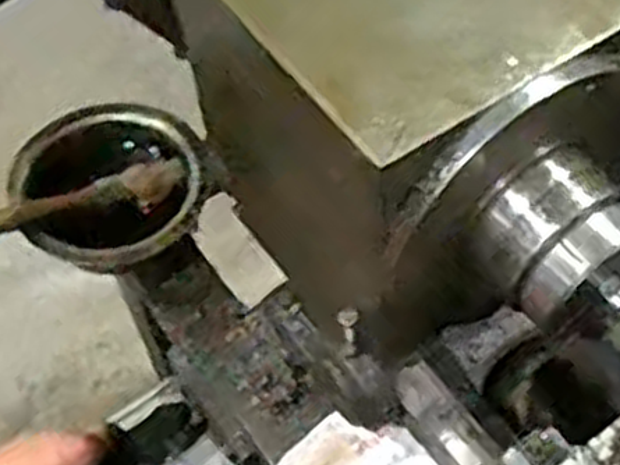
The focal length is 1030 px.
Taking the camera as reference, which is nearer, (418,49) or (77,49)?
(418,49)

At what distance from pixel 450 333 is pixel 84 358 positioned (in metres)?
1.081

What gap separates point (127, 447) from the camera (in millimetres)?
684

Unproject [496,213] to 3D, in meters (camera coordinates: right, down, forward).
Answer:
(0.081, -0.008, 0.444)

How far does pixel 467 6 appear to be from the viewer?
17.96 inches

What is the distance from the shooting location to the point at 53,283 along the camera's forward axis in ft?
5.393

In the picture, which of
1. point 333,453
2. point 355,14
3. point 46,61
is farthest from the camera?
point 46,61

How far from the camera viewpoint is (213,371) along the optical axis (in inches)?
28.14

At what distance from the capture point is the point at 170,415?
694 mm

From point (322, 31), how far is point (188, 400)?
34.6 centimetres

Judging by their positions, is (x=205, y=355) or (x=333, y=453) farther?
(x=205, y=355)

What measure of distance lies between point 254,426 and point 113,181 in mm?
200

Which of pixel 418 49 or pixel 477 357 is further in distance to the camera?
pixel 477 357

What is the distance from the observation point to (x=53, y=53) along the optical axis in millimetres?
1922

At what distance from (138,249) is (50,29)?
4.313 feet

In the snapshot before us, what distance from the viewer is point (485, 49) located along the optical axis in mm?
444

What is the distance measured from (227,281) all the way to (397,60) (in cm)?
34.4

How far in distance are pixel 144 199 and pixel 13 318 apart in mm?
955

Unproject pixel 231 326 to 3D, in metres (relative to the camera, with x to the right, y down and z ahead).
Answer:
(-0.054, 0.065, 0.713)

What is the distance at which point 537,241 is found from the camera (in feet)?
1.443

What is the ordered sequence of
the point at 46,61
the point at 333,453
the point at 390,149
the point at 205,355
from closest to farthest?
the point at 390,149 < the point at 333,453 < the point at 205,355 < the point at 46,61

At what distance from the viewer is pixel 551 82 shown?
16.56 inches

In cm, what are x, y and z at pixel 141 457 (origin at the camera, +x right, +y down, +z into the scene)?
(-11.3, 15.1, 68.9)
